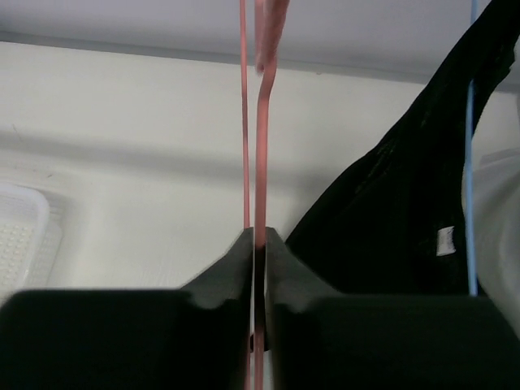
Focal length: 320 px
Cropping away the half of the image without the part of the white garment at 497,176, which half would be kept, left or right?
Right
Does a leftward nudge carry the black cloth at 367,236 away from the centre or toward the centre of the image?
Toward the centre
